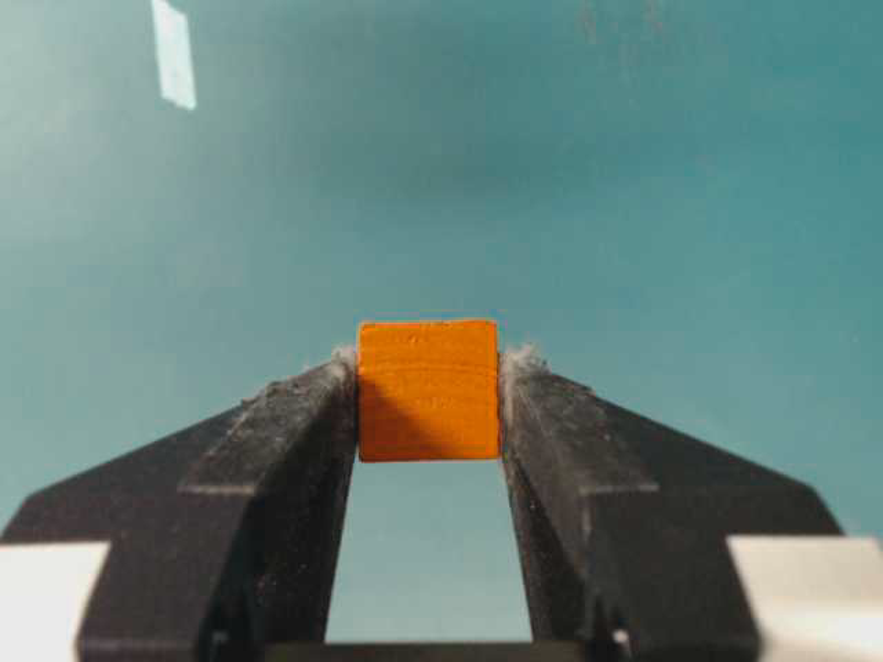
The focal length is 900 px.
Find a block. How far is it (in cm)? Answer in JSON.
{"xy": [428, 373], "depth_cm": 13.7}
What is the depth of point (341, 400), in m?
0.130
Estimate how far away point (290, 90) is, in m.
0.326
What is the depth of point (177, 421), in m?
0.319
